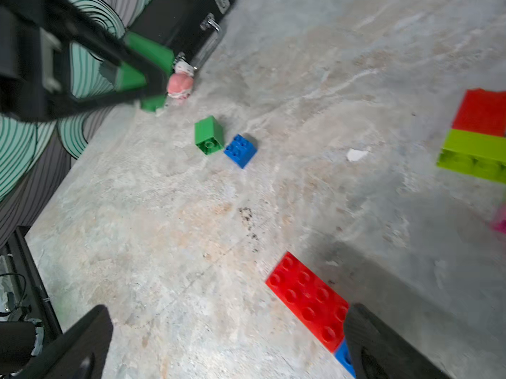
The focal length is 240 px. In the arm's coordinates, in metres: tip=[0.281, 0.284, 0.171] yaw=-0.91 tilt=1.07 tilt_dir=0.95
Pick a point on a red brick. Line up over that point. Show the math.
Red brick: pixel (306, 297)
Going straight down, the gripper lands at: (306, 329)
Offset right in the picture ≈ 0.013 m
Offset up in the picture ≈ 0.019 m
Picture right, in the arm's axes = (cos(yaw), sin(yaw)) = (cos(-0.91), sin(-0.91)) = (0.614, -0.790)
Picture up, in the arm's axes = (-sin(yaw), cos(yaw)) = (0.790, 0.614)
Move = offset right × picture right + offset up × picture up = 0.013 × (0.614, -0.790) + 0.019 × (0.790, 0.614) = (0.023, 0.001) m
Target = tip + move = (0.281, 0.284) + (0.023, 0.001) = (0.304, 0.285) m
Distance to move = √(0.023² + 0.001²) = 0.023 m
Lined up before the move (within 0.02 m)? 0.023 ≥ 0.02, so no
